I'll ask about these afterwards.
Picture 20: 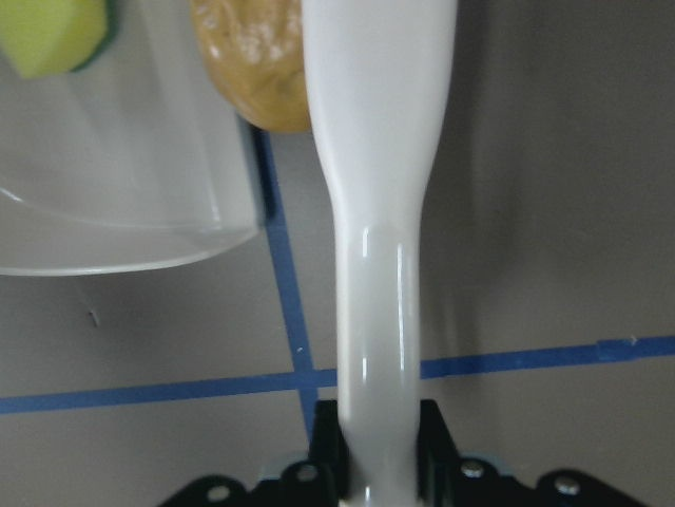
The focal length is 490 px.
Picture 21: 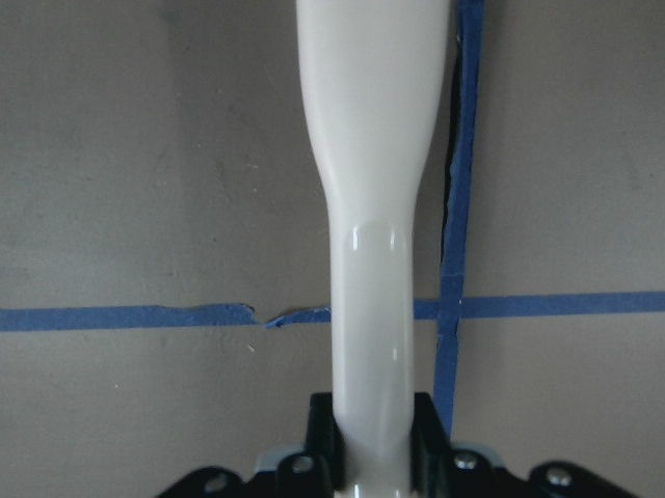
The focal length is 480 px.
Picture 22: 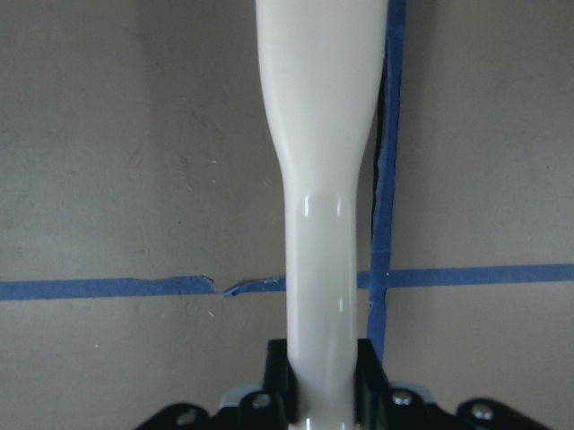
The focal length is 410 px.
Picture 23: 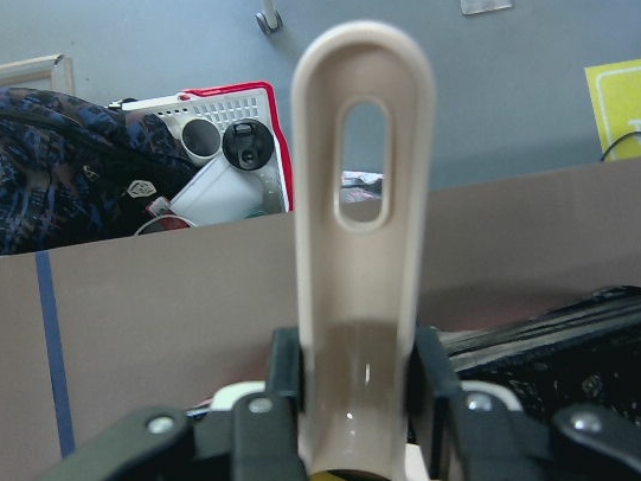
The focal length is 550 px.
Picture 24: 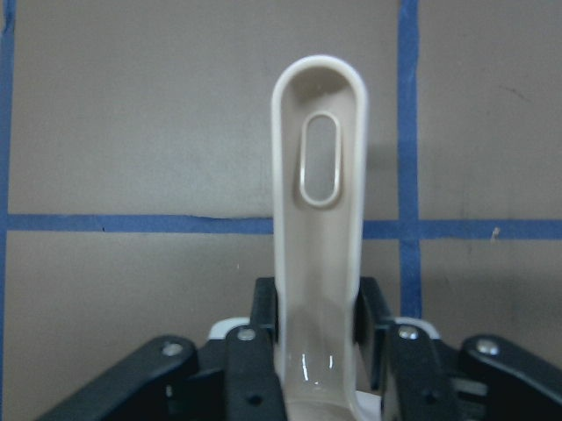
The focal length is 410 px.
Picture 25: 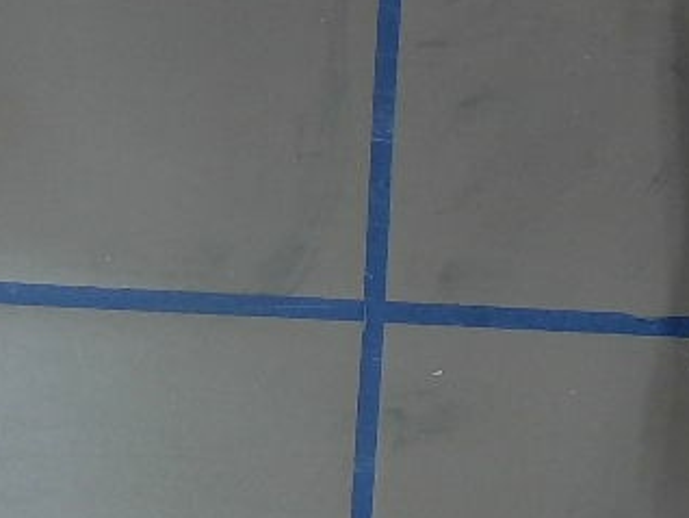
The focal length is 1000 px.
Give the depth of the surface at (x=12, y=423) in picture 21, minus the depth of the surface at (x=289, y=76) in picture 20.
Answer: 49 mm
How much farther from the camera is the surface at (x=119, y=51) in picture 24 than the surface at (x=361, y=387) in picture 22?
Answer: 105 mm
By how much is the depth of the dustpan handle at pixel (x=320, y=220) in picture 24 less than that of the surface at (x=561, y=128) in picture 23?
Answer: 1085 mm
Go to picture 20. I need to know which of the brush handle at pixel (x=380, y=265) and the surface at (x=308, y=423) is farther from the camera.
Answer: The surface at (x=308, y=423)
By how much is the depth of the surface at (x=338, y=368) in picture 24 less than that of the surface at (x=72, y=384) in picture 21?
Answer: 50 mm
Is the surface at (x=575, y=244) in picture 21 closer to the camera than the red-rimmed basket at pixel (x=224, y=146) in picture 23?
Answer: Yes
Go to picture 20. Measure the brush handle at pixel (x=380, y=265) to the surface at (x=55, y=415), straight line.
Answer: Approximately 227 mm
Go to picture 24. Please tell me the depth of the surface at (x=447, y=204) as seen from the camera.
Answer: Approximately 205 mm
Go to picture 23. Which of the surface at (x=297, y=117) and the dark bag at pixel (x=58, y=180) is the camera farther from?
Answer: The dark bag at pixel (x=58, y=180)
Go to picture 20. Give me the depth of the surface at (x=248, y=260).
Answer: Approximately 227 mm
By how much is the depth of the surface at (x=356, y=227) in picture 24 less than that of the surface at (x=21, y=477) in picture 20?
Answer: 138 mm
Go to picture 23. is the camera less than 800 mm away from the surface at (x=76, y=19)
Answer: No
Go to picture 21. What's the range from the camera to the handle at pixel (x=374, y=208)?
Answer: Approximately 127 mm
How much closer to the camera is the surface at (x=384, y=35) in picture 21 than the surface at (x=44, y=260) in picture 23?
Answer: 241 mm
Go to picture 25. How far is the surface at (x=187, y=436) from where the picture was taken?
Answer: Approximately 459 mm
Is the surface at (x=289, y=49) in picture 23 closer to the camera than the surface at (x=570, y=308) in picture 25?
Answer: No
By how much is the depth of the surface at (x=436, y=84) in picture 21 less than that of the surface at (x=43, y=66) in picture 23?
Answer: 1182 mm
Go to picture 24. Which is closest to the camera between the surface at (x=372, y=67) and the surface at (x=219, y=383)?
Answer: The surface at (x=219, y=383)
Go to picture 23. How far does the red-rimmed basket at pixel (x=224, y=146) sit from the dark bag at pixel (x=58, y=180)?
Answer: Approximately 300 mm
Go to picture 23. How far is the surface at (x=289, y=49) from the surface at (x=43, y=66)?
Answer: Approximately 598 mm
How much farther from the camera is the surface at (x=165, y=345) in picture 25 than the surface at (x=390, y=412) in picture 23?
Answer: 305 mm
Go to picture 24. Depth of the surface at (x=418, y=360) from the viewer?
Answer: Approximately 93 mm
